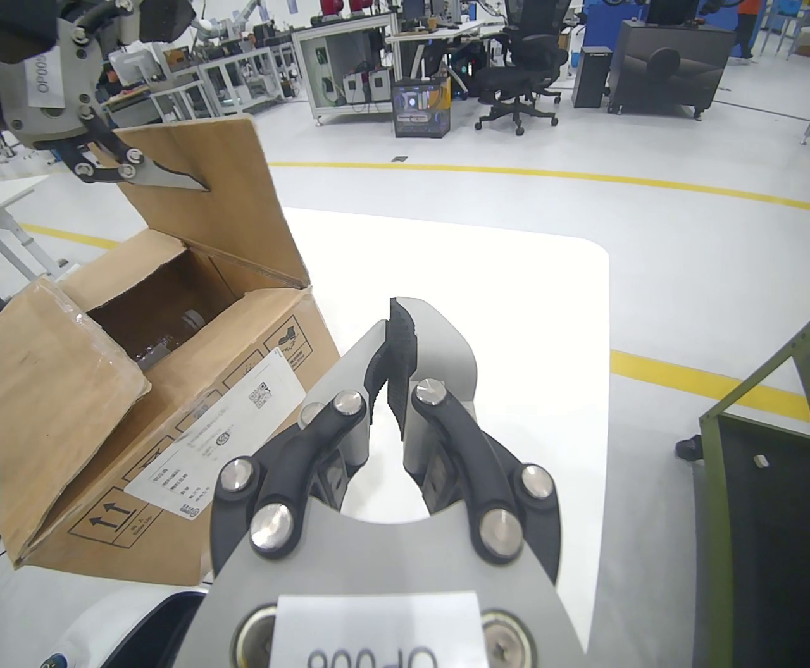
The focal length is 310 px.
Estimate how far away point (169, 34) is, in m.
0.21
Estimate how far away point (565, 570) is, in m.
0.23
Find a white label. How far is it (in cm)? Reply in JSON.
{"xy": [237, 425], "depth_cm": 24.4}
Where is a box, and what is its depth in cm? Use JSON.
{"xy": [420, 103], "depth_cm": 253.4}
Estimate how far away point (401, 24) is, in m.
2.54
